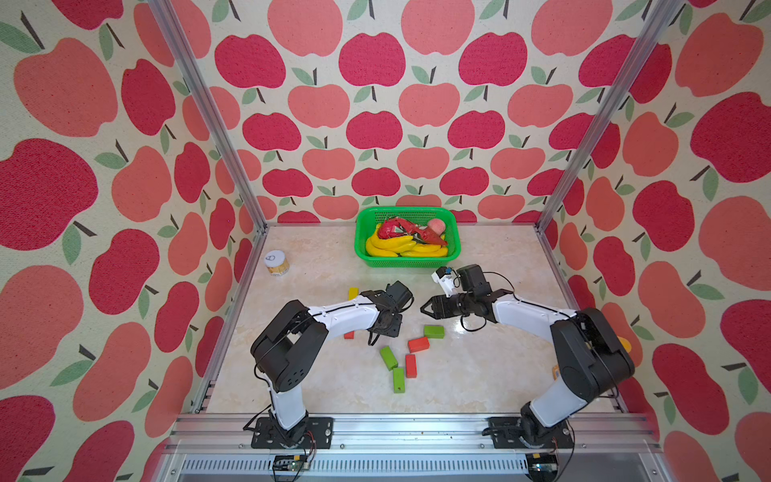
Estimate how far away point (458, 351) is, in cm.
90.1
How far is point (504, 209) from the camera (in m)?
1.23
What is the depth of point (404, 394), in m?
0.82
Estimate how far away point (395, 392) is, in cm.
81.8
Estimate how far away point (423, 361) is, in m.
0.87
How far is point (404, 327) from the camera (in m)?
0.95
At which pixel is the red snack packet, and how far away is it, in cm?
(391, 228), 110.4 cm
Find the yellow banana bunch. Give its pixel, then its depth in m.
(407, 246), 1.049 m
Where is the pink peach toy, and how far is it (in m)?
(439, 225), 1.135 m
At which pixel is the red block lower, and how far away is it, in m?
(410, 360), 0.863 m
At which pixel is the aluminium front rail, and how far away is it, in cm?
(637, 455), 73.0 cm
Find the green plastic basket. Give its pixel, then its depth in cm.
(367, 218), 115.3 cm
